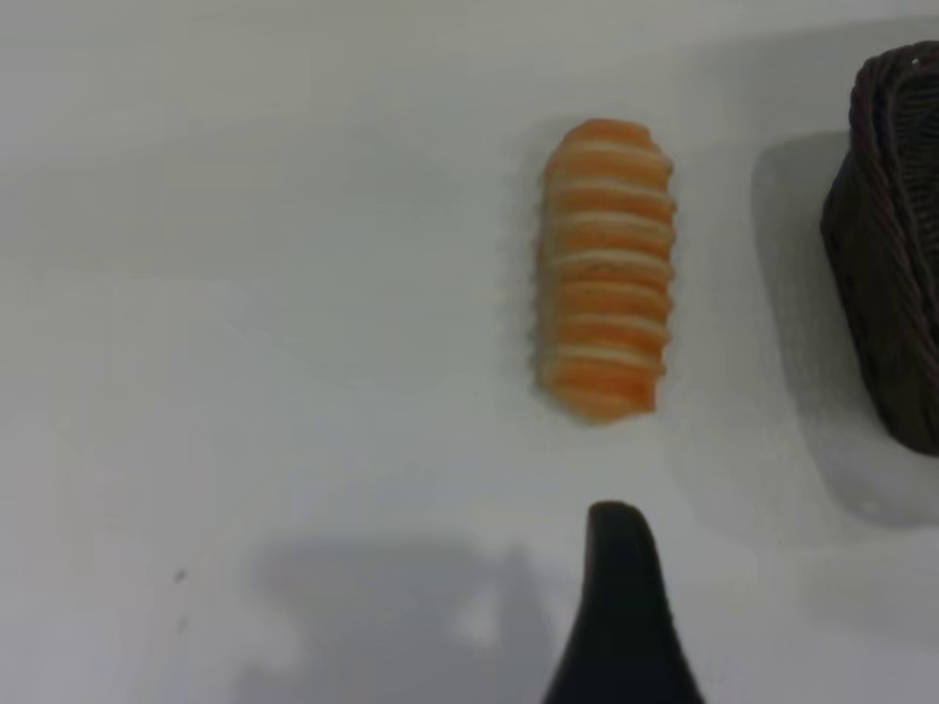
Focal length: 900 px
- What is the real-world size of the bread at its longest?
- 15.1cm
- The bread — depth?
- 41.6cm
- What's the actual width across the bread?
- 6.5cm
